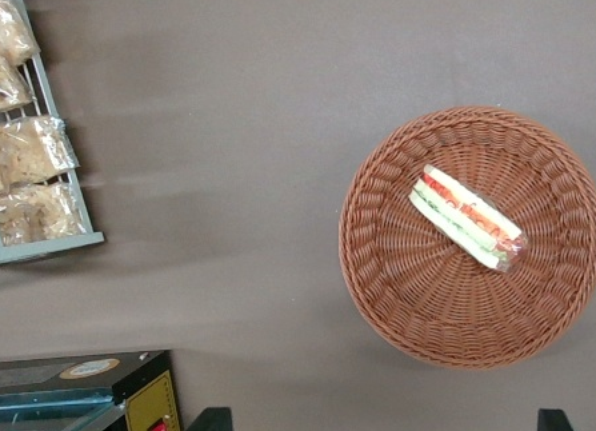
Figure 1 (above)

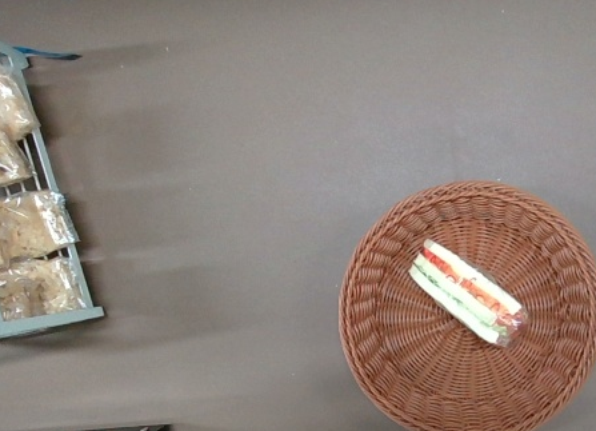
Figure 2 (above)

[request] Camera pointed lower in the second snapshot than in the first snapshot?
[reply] no
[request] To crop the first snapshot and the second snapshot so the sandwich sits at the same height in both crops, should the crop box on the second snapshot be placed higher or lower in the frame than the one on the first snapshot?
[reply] lower
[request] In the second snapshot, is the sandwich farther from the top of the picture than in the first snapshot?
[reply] yes
